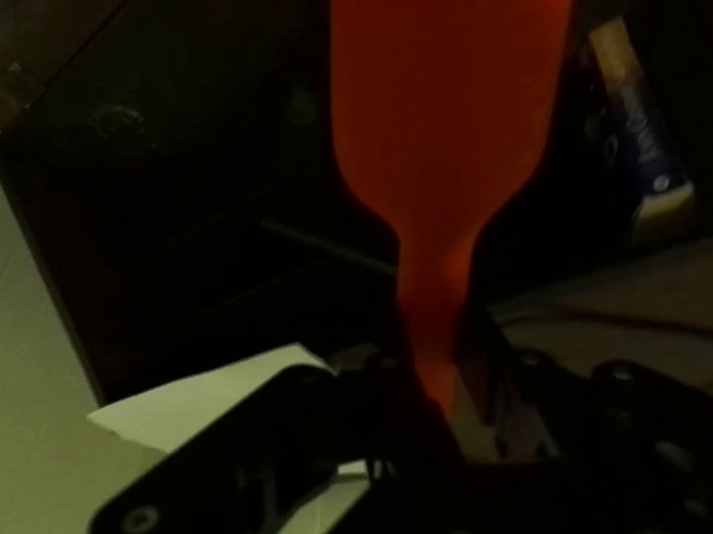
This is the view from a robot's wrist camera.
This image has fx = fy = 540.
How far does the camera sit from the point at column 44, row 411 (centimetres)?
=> 96.1
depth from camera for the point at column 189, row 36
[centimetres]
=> 48.3
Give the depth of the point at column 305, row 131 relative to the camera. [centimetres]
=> 37.8
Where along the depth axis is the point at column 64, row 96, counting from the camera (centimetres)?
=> 54.2
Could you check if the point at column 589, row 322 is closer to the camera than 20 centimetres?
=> no
